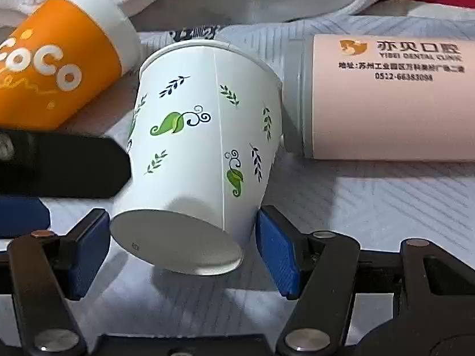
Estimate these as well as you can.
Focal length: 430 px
Operator: If a portrait-mode effect kept the foreground crisp and blurred the background, which of the orange paper cup seen at (77, 43) or the small white cup seen at (207, 118) would end up sharper?
Robot: the small white cup
Operator: Sorting the image centre and the orange paper cup seen at (77, 43) by x descending, which comes first, the centre or the object?
Robot: the centre
Operator: If the wrist rolled 180 degrees so the camera is upside down, would the orange paper cup seen at (77, 43) show up to the right or left of the small white cup seen at (207, 118)?
Robot: right
Operator: For which would a laser rangefinder at the camera measure a longer light flight time: the orange paper cup seen at (77, 43) or the small white cup seen at (207, 118)?
Robot: the orange paper cup
